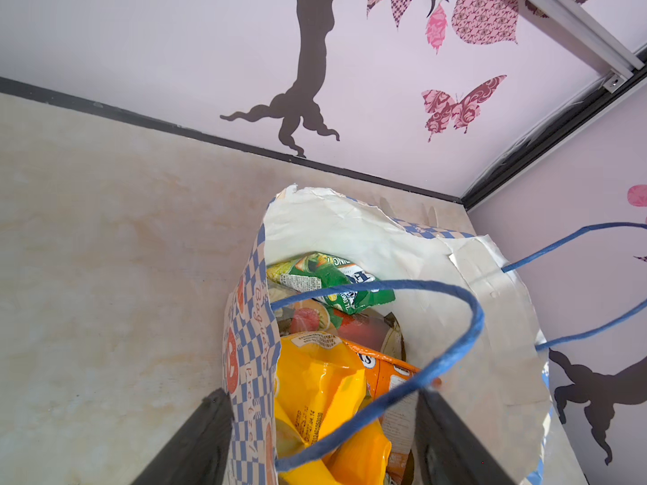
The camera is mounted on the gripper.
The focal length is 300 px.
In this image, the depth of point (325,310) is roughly 35.4 centimetres.
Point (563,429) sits 63.7 centimetres from the camera.
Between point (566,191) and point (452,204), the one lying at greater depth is point (452,204).
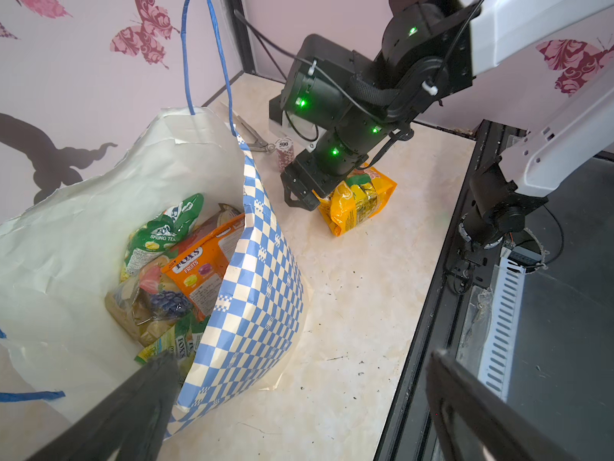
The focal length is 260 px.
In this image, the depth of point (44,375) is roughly 18.0 centimetres.
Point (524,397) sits 37.9 centimetres from the camera.
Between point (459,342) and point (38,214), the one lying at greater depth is point (459,342).
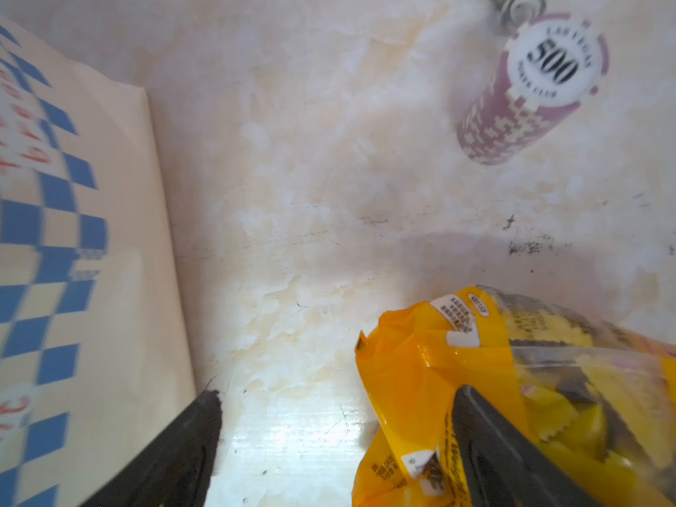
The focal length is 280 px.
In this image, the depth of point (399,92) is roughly 18.8 centimetres.
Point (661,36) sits 16.5 centimetres from the camera.
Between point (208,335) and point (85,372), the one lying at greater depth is point (208,335).
